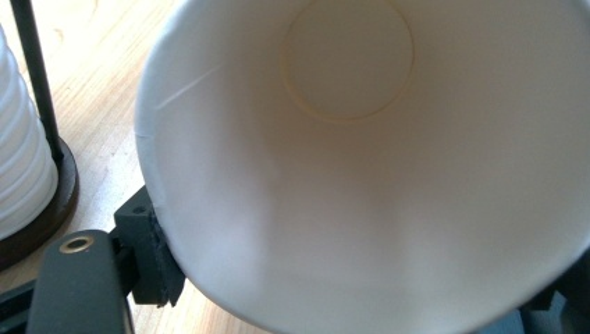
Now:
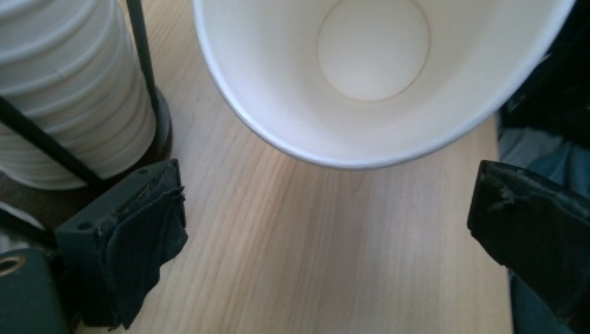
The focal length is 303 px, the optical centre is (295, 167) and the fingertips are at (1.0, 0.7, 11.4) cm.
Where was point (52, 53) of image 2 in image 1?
out of view
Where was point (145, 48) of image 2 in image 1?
[45, 90]
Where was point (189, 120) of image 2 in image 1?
[101, 175]
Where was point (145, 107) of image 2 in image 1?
[42, 158]
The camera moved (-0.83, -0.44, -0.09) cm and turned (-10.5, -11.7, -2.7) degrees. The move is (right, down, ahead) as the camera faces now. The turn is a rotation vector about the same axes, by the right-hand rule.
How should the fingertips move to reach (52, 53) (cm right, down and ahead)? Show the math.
Same point in image 1: out of view, so can't triangulate
Estimated depth ≈ 10.2 cm
Right of the camera = (x - centre x) · depth / focal length = (52 - 295) · 10.2 / 303 = -8.2 cm
Down from the camera = (y - centre y) · depth / focal length = (53 - 167) · 10.2 / 303 = -3.8 cm
Offset = (right, down, depth) - fingertips = (-8.2, -3.8, 10.2) - (1.0, 0.7, 11.4) = (-9.2, -4.5, -1.2) cm
Between the fingers? no
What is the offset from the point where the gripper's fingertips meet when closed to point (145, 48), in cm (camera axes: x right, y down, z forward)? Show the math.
Same point in image 1: (45, 90)
Lens distortion: small
With the camera's turn undone = (45, 90) rotated by (10.5, 11.7, 2.7) degrees = (128, 32)
Parallax in x = 128 - 145 = -17 px
Pixels from centre = 128 - 295 = -167 px
Depth = (focal length · move right - pixels from centre · move ahead) / parallax = (303 · (-0.83) - (-167) · (-0.09)) / (-17) = (-251.49 - 15.03) / (-17) = -266.52 / (-17) = 15.7 cm
Right of the camera = (x - centre x) · depth / focal length = (145 - 295) · 15.7 / 303 = -7.8 cm
Down from the camera = (y - centre y) · depth / focal length = (48 - 167) · 15.7 / 303 = -6.2 cm
Offset = (right, down, depth) - fingertips = (-7.8, -6.2, 15.7) - (1.0, 0.7, 11.4) = (-8.8, -6.9, 4.3) cm
Between the fingers? no
